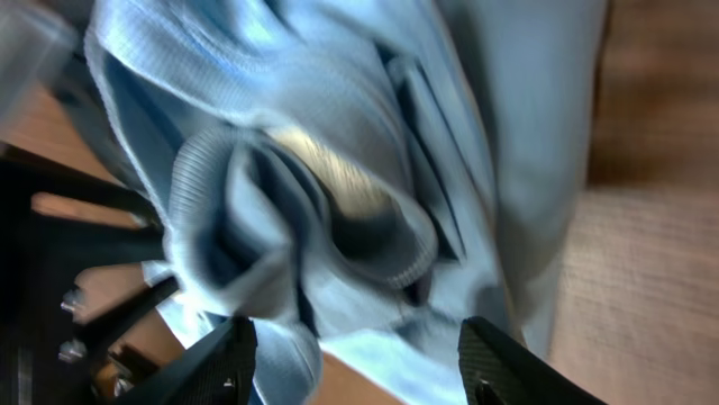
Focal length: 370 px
<question>How far does pixel (592, 293) sit from pixel (649, 33)? [m] Digits only.</question>
<answer>0.077</answer>
<question>Could you figure out which of pixel (454, 107) and pixel (91, 366) is farther away?</question>
<answer>pixel (91, 366)</answer>
<question>Work out how far pixel (649, 33) is from the camera's viewpoint. [m] Digits only.</question>
<answer>0.084</answer>
<question>If I drew a straight line from pixel (454, 107) to pixel (669, 262), how long would it be? [m] Digits only.</question>
<answer>0.075</answer>
<question>How much distance lies between pixel (91, 366) and pixel (601, 248), point to point? [m] Digits only.</question>
<answer>0.182</answer>
<question>how far away is pixel (601, 248) from the camera in this shot
[m] Digits only.</question>
<answer>0.110</answer>
<question>Estimate depth: pixel (669, 262). [m] Digits only.</question>
<answer>0.102</answer>
<question>Camera distance of pixel (227, 128)? [m] Digits only.</question>
<answer>0.115</answer>
